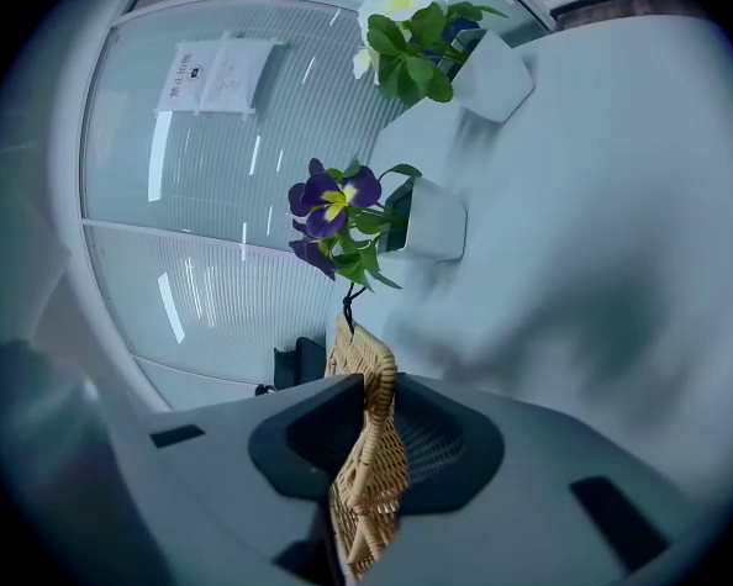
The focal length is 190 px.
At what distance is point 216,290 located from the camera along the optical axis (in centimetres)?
80.5

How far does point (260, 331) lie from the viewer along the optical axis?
98.1cm

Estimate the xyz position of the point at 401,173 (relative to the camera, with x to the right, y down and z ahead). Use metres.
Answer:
(0.026, -0.091, 0.125)

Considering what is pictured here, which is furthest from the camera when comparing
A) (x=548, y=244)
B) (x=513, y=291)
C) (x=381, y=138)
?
(x=381, y=138)

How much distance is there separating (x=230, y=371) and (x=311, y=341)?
2.496ft

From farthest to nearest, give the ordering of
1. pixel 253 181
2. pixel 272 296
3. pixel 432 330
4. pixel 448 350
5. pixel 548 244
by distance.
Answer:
pixel 272 296
pixel 253 181
pixel 432 330
pixel 448 350
pixel 548 244

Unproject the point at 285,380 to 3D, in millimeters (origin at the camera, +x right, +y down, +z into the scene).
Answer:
(-500, 541, 1057)

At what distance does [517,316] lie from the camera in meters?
0.106

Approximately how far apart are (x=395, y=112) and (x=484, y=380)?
87.9 centimetres

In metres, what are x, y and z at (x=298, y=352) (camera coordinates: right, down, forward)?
(-0.391, 0.339, 1.017)

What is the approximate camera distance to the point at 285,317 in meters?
0.959

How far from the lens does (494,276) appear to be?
12.8 cm

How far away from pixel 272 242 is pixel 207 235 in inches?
12.08

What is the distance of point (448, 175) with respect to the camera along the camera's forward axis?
187mm

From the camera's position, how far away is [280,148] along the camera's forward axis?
1.836 feet

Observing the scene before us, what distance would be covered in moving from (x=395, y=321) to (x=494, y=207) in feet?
0.641

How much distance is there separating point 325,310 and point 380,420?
0.901 m

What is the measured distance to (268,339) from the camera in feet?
3.360

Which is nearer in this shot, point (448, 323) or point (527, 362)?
point (527, 362)

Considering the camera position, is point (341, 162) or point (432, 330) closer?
point (432, 330)

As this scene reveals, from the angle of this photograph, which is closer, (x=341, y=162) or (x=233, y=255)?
(x=341, y=162)

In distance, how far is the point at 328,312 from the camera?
38.50 inches

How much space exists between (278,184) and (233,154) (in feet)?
0.727
